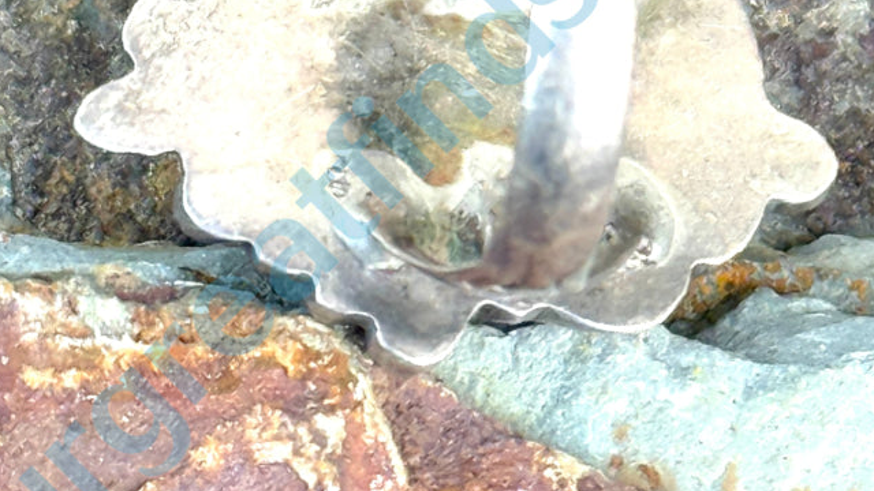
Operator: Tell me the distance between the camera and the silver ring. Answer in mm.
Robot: 98 mm
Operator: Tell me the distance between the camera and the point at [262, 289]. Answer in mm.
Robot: 96 mm
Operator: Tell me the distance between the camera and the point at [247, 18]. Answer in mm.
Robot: 94 mm
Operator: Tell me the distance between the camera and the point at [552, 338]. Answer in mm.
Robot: 96 mm
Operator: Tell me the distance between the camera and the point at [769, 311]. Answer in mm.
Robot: 102 mm
